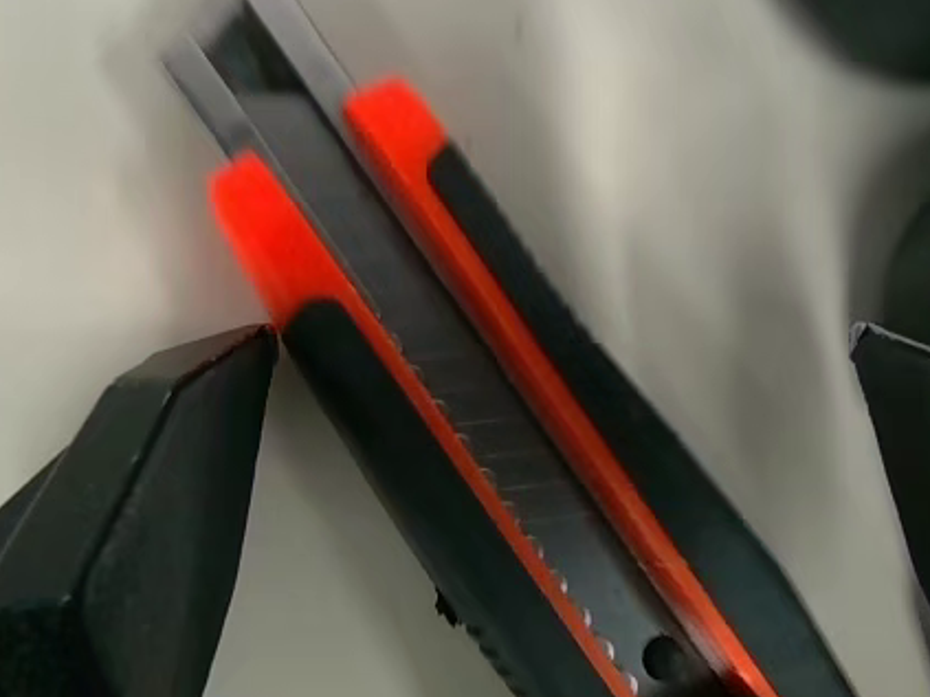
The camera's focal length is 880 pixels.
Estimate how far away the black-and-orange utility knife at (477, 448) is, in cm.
9.9
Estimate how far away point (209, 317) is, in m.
0.10
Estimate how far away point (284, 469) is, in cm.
9.8
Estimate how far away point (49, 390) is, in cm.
9.4
